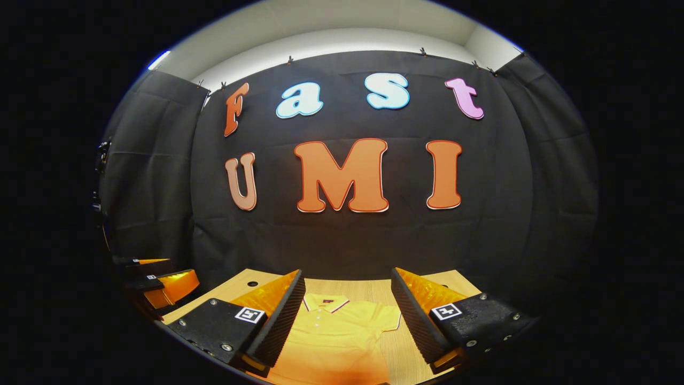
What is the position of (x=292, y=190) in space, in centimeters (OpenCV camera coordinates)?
(-20.6, -3.2, 68.3)

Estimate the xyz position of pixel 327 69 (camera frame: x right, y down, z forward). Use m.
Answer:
(-0.072, -0.698, 0.608)

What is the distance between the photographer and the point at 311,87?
63.1cm

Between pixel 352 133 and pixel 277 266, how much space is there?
0.78 meters

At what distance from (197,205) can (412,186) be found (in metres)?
1.15

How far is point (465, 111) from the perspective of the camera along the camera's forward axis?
0.56m

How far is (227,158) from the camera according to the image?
710 millimetres

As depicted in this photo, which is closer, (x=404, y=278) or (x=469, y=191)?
(x=404, y=278)

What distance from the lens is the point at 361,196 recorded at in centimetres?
65.3

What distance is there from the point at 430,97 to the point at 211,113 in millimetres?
1226

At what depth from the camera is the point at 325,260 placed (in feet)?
2.36

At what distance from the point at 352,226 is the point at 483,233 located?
657 millimetres

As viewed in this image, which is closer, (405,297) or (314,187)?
(405,297)

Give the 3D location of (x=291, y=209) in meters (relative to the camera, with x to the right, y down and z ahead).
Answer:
(-0.215, 0.059, 0.697)

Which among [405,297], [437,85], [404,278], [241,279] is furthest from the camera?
[241,279]

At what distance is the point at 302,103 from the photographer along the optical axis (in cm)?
64.5

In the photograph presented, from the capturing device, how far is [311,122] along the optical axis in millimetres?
646

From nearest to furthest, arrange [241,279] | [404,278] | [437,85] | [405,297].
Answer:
[405,297] < [404,278] < [437,85] < [241,279]

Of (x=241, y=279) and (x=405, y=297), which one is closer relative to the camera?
(x=405, y=297)

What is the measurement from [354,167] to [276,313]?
23.93 inches

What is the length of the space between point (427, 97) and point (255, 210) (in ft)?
3.24

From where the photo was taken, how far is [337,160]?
0.65 metres

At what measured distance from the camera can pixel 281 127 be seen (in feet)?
2.16
